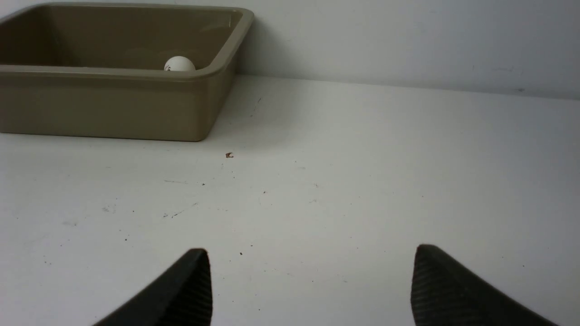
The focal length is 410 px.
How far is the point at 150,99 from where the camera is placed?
0.402 meters

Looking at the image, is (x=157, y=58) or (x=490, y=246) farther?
(x=157, y=58)

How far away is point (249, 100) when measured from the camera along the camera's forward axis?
1.749 ft

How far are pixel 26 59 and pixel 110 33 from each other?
0.107 m

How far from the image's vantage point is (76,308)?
277 millimetres

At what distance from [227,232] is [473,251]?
0.194 m

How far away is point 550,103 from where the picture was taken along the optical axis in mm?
527

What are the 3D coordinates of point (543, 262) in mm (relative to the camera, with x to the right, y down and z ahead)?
(183, 69, 310)

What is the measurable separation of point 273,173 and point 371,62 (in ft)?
0.826

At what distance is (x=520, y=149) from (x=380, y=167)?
0.512 feet

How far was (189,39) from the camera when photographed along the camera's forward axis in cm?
55.7

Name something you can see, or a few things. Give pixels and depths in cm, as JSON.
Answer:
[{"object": "bin", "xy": [113, 104], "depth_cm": 41.2}]

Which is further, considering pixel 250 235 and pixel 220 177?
pixel 220 177

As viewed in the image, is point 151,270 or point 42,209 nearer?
point 151,270

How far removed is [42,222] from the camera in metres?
0.346

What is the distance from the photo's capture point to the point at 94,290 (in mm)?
290

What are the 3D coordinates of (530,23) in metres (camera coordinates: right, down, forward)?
(0.281, -0.179, 0.500)

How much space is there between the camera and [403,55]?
1.802ft
